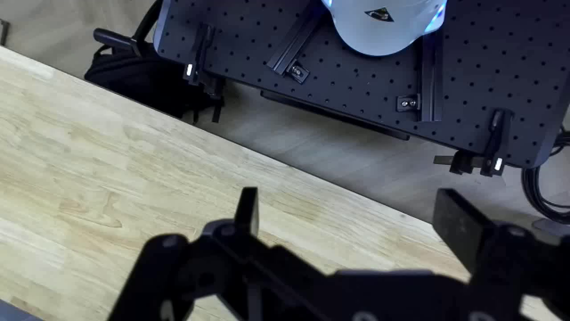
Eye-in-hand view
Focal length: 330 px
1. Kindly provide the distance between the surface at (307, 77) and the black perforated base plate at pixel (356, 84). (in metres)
0.082
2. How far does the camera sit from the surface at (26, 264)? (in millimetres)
705
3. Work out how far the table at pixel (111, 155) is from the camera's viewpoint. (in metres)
0.670
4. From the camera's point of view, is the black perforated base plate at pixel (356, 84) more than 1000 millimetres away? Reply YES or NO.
NO.
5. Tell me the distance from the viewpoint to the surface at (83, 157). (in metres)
0.677
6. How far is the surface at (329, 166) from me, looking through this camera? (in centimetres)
133.7
